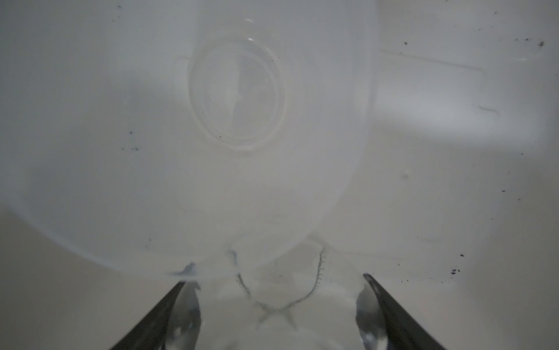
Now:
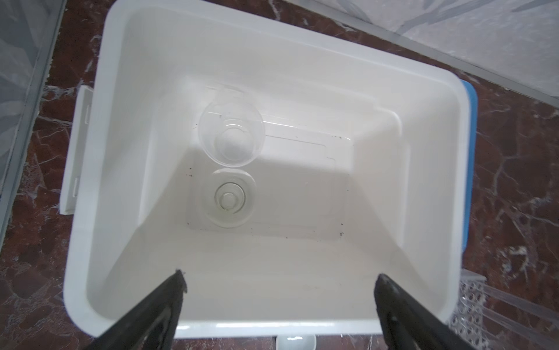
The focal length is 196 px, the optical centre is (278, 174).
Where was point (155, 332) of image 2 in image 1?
on the gripper
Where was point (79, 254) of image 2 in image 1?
out of view
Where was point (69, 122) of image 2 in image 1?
out of view
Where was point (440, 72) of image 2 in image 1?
out of view
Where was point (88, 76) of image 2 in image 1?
out of view
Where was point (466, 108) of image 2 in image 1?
out of view
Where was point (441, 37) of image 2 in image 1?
out of view
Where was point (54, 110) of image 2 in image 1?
out of view
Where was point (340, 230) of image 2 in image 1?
[456, 263]
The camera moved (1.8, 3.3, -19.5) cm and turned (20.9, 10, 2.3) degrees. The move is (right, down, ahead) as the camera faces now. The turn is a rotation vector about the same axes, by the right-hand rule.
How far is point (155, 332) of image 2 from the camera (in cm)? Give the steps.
In image 1: it moves with the camera, so can't triangulate
Estimated depth ≈ 7.7 cm
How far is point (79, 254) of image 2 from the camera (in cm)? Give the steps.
In image 1: out of view, so can't triangulate
Estimated depth ≈ 13.2 cm
